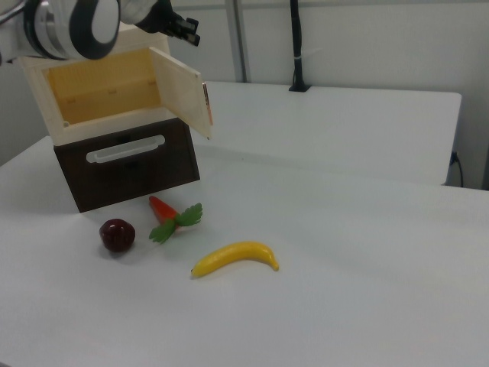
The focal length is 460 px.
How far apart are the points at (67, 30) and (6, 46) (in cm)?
10.6
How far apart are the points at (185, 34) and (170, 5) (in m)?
0.090
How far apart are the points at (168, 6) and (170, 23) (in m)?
0.031
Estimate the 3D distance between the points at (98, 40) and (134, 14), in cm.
11.4
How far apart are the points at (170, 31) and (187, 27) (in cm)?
3.6
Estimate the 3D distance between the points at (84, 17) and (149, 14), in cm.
16.1
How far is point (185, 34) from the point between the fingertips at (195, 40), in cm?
5.2
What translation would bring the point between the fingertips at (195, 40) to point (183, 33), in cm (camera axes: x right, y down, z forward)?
-1.7, 0.4, -6.0
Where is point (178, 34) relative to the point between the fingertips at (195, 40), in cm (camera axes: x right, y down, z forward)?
-2.6, 1.1, -7.3
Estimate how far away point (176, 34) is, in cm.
88.1
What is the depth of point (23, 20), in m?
0.701
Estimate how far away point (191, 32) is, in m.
0.850
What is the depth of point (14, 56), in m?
0.709
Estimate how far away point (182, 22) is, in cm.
84.8
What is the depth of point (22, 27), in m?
0.704
